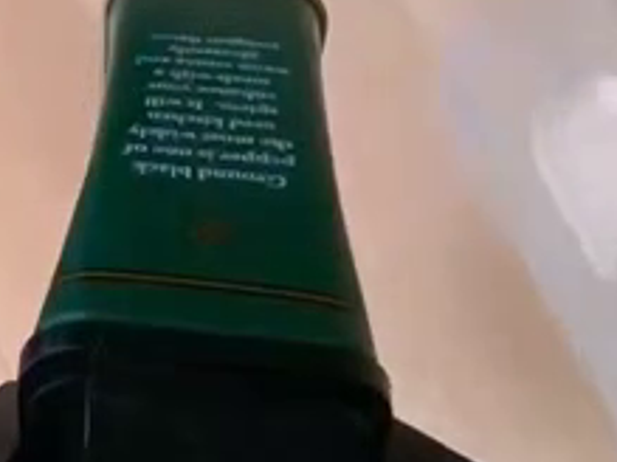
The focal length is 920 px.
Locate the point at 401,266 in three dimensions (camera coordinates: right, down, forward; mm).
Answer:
(26, 11, 288)

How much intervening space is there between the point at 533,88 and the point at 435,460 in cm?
21.2

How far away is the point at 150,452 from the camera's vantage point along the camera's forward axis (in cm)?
7.5

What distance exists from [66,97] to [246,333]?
27.6cm

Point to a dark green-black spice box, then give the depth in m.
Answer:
[212, 173], 0.091 m

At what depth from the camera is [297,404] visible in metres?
0.07

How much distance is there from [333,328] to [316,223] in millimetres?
14

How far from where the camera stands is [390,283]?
28.9 centimetres

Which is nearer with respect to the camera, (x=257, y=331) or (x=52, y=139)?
(x=257, y=331)

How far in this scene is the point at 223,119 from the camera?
3.97 inches

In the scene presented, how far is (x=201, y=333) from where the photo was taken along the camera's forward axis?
73 mm

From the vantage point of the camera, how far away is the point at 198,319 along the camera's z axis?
74mm

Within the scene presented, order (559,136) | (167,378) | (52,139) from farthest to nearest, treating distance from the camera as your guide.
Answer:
(52,139), (559,136), (167,378)

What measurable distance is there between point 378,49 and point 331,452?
0.758 feet

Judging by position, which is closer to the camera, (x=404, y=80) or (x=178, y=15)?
(x=178, y=15)

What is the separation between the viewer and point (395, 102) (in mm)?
292

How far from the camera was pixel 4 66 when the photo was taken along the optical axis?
13.40 inches

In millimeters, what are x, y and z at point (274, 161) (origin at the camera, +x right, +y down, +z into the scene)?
(-4, -7, 95)
